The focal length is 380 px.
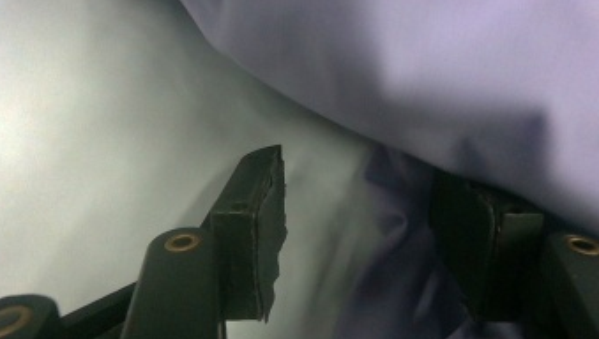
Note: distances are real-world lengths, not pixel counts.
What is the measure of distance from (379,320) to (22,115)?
0.402ft

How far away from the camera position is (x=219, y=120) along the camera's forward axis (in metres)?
0.134

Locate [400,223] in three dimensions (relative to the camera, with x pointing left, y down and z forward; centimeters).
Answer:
(-2.9, 1.5, 10.9)

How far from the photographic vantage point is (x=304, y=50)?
0.083 metres

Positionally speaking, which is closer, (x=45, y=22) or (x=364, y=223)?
(x=364, y=223)

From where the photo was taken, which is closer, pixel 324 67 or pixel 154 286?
pixel 154 286

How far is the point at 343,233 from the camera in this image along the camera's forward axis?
109 millimetres

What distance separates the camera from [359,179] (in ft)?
0.378

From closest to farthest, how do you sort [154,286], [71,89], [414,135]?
1. [154,286]
2. [414,135]
3. [71,89]

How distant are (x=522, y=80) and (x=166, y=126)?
0.346ft

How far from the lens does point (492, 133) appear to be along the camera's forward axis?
73 millimetres

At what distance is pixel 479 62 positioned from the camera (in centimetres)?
6.8

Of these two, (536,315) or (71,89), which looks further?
(71,89)

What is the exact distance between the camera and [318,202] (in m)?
0.114

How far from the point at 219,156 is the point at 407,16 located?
81mm

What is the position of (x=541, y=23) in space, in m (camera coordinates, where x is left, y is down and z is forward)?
(-0.045, -0.027, 0.068)

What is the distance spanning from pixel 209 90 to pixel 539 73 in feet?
0.340

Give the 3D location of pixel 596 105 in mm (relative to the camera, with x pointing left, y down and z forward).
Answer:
(-55, -12, 67)

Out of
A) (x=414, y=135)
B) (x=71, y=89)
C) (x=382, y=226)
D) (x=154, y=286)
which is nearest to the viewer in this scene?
(x=154, y=286)

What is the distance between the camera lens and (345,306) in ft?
0.344

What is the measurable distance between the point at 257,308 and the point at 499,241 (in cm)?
5.0

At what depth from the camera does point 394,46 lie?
0.069m

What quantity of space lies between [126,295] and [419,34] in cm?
6.9
